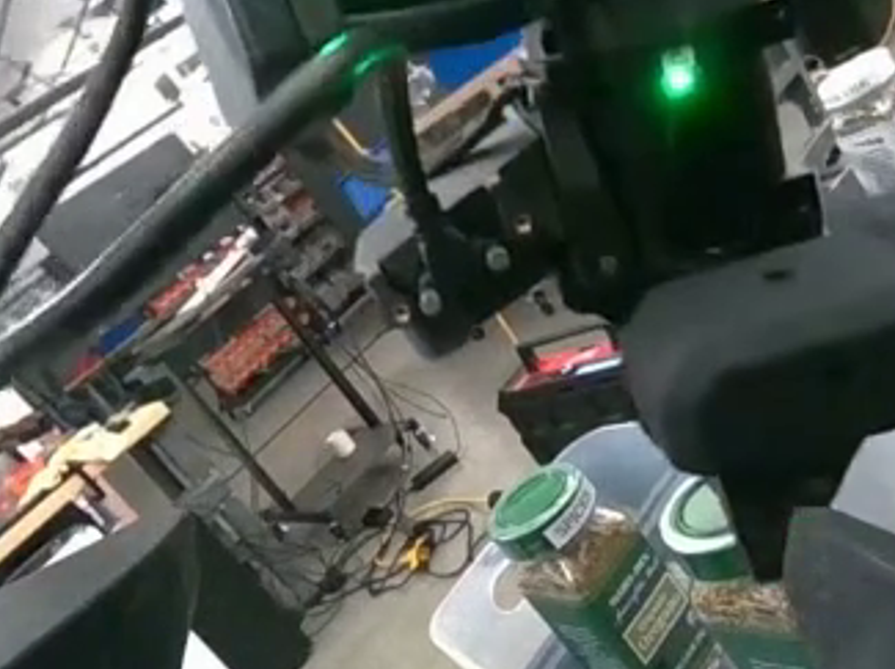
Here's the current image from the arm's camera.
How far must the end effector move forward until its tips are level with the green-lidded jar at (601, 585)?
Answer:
199mm
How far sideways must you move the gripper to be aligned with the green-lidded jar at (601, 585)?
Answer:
60mm to the right
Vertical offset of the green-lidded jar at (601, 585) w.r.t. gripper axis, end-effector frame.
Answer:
132mm down
